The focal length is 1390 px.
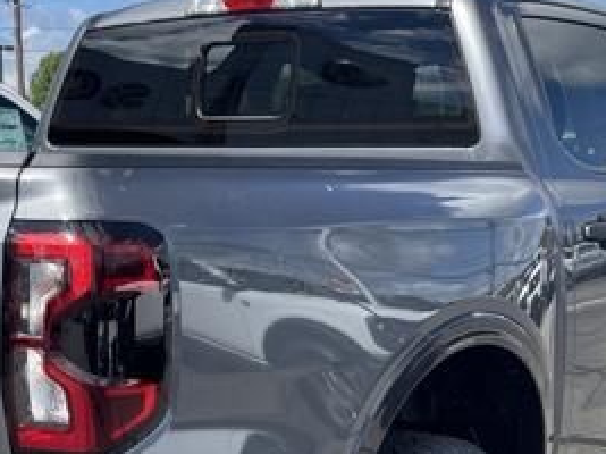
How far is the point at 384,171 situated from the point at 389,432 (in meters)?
0.61

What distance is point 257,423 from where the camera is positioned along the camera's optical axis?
2660mm

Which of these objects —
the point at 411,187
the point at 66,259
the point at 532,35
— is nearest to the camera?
the point at 66,259

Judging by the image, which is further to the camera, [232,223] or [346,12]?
[346,12]

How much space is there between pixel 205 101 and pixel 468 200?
140 cm

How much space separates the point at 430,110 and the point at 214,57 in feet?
2.84

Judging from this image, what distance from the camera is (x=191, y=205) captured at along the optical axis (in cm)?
260

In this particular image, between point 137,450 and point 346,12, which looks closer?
point 137,450

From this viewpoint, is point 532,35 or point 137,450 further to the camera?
point 532,35

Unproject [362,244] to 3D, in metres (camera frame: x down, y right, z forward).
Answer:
(0.04, 0.12, 2.98)

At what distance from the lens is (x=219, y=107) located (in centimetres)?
455

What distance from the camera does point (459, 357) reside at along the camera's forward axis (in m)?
3.45

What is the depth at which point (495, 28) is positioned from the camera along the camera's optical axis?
157 inches

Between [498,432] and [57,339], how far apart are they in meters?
1.73

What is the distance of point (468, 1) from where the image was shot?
403 cm

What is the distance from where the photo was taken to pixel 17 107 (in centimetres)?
977

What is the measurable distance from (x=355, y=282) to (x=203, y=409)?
1.75 feet

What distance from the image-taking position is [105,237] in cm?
241

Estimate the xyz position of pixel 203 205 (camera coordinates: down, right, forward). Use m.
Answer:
(-0.04, -0.19, 2.63)

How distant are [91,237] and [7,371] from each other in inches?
11.1

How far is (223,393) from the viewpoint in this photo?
2586 millimetres

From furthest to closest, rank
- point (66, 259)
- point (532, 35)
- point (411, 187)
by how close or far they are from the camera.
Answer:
point (532, 35) → point (411, 187) → point (66, 259)

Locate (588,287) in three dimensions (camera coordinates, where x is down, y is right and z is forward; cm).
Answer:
(17, 78, 392)
